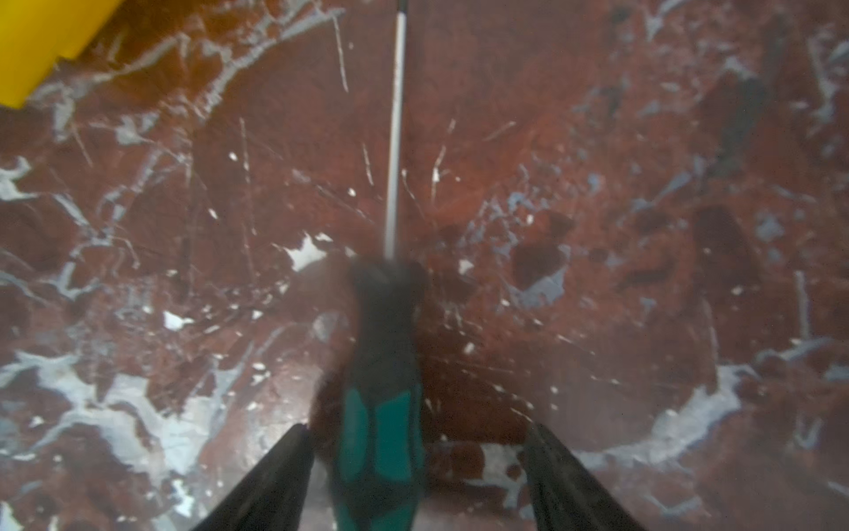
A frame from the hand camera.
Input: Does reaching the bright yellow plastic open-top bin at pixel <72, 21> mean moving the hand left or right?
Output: The bright yellow plastic open-top bin at pixel <72, 21>? left.
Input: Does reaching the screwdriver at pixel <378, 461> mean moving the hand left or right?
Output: The screwdriver at pixel <378, 461>? left.
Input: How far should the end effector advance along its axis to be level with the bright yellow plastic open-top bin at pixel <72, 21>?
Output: Close to 44 millimeters.
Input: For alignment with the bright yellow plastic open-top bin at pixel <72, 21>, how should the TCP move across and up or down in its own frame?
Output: The alignment correction needed for the bright yellow plastic open-top bin at pixel <72, 21> in the gripper frame is 102 millimeters to the left and 109 millimeters up.
